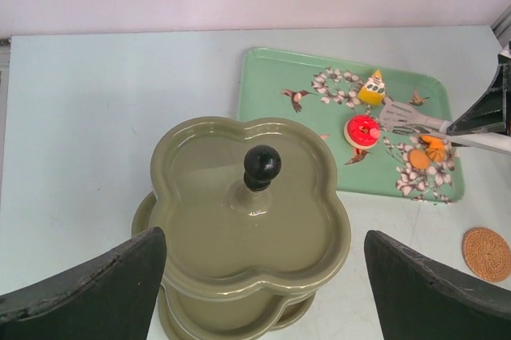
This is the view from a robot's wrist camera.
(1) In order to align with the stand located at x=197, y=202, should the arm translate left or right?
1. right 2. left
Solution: 2
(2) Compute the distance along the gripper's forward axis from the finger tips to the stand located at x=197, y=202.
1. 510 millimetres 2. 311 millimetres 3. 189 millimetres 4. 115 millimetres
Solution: 4
